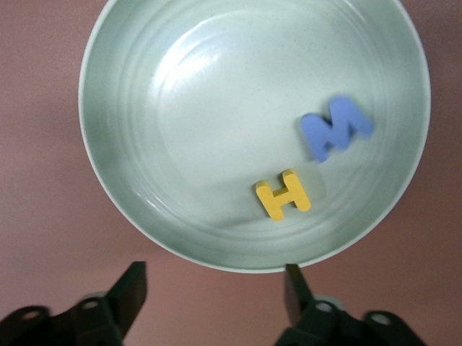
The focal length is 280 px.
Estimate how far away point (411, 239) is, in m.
0.209
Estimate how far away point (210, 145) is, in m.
0.192
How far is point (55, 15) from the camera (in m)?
0.173
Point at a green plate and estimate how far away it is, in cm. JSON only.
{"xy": [145, 173], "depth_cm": 20.2}
